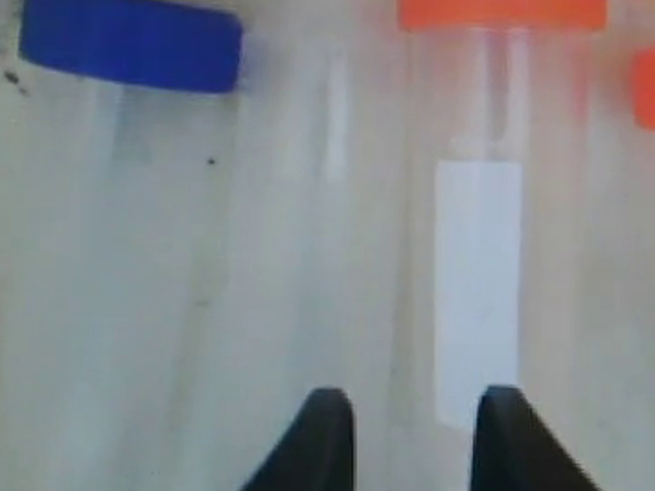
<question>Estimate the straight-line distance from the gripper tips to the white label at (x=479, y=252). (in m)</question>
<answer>0.054 metres</answer>
